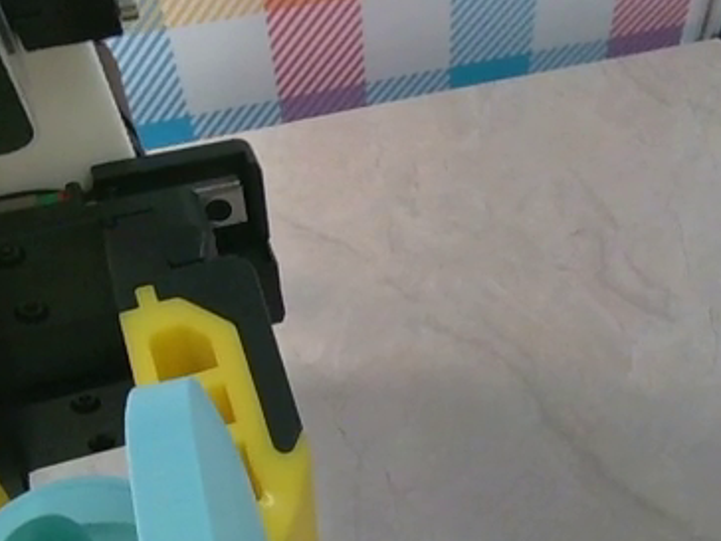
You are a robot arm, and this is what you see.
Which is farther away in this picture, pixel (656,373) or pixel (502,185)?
pixel (502,185)

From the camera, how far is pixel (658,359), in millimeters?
about 496mm

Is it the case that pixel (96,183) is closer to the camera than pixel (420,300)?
yes

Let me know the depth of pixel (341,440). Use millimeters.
about 467mm

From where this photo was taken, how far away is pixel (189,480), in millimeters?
about 84mm

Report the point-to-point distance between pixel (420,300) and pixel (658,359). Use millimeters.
about 163mm

